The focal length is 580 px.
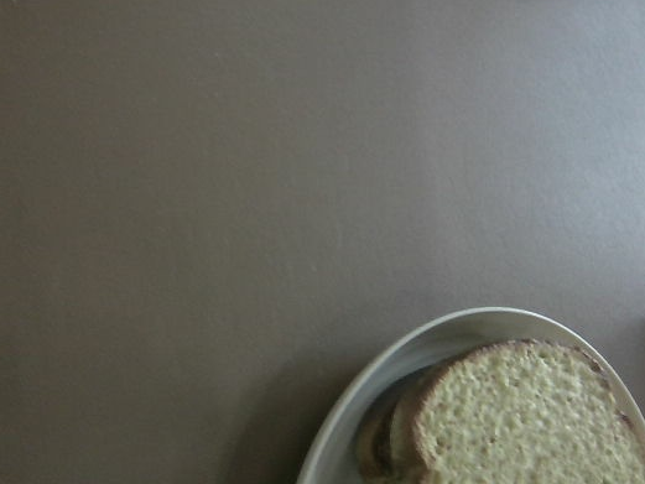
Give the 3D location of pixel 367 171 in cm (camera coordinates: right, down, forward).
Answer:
(2.0, -3.3, 26.6)

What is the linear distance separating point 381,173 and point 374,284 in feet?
0.172

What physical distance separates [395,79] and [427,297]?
10.7 centimetres

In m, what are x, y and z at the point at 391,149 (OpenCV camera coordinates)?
(0.033, -0.044, 0.276)

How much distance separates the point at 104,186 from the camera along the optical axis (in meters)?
0.209

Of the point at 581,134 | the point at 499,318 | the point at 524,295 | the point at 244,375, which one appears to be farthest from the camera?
the point at 581,134

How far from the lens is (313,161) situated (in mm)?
254

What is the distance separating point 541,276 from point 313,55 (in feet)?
0.541

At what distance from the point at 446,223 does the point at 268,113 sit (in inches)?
4.05

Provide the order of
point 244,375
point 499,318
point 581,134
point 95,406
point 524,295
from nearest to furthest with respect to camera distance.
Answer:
point 95,406
point 244,375
point 499,318
point 524,295
point 581,134

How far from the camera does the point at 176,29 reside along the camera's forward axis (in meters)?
0.233

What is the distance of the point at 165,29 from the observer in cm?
23.0

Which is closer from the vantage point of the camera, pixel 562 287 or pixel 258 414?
pixel 258 414

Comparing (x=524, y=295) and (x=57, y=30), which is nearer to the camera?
(x=57, y=30)

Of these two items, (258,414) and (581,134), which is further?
(581,134)

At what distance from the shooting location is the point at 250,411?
22.1 centimetres

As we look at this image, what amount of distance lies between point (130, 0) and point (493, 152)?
0.631 ft

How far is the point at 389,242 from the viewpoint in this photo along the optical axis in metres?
0.266

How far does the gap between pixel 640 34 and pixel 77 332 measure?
0.399m

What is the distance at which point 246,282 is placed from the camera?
22.9 centimetres

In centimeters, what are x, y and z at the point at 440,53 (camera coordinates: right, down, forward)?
(6.1, -9.8, 30.2)

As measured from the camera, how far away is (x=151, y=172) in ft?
0.715

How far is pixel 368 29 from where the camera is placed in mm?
281
